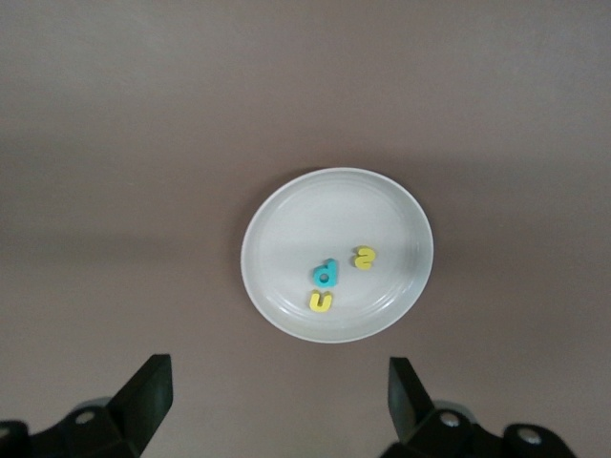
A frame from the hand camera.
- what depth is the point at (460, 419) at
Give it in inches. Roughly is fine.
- 4 inches
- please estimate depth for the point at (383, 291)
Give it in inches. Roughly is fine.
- 16 inches
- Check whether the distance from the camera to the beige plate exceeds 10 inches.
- yep
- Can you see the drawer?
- nope
